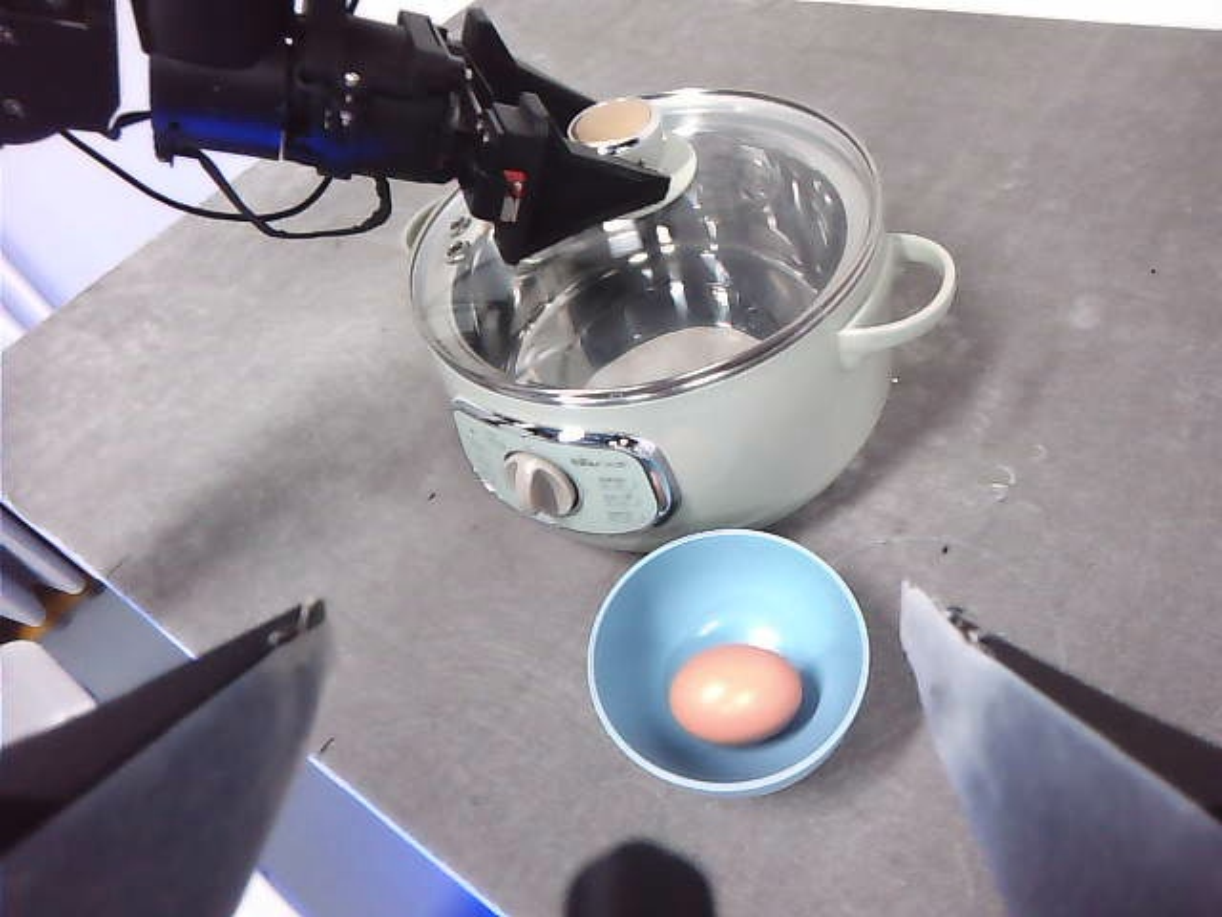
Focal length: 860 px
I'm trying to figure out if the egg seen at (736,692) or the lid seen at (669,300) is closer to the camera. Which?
The egg
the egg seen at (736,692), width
5.8 centimeters
